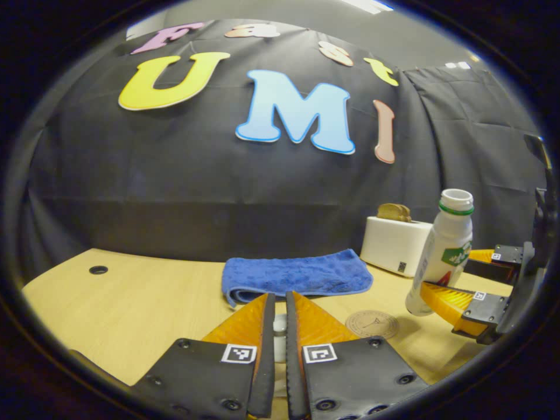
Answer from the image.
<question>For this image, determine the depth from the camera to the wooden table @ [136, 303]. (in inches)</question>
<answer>Estimated at 8.9 in.</answer>
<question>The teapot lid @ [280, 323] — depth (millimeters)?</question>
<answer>It's 83 mm away.</answer>
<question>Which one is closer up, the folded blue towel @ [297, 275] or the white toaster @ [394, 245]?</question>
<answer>It's the folded blue towel.</answer>
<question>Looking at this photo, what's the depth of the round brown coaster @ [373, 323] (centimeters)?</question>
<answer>The round brown coaster @ [373, 323] sits about 23.3 cm away.</answer>
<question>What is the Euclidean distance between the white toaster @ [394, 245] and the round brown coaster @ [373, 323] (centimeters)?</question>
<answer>Around 30.6 cm, point to point.</answer>
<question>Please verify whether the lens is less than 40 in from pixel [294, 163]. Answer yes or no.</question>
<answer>yes</answer>
